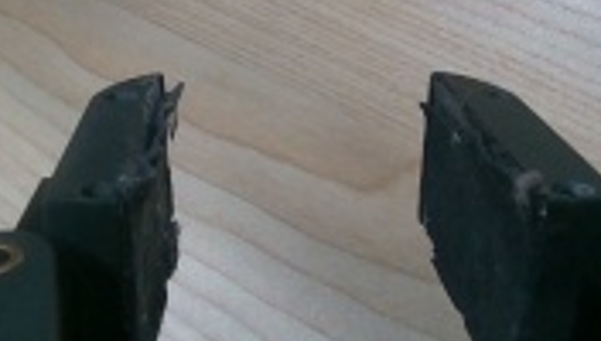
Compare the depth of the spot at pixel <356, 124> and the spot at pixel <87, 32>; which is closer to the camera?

spot at pixel <356, 124>

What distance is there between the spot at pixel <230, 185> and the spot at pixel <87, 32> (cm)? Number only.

6.1

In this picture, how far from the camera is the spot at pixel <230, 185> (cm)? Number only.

18.4

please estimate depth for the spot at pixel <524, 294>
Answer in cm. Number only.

7.8

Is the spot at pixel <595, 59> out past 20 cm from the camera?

nope

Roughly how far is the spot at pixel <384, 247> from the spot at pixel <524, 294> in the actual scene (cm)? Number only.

9.2

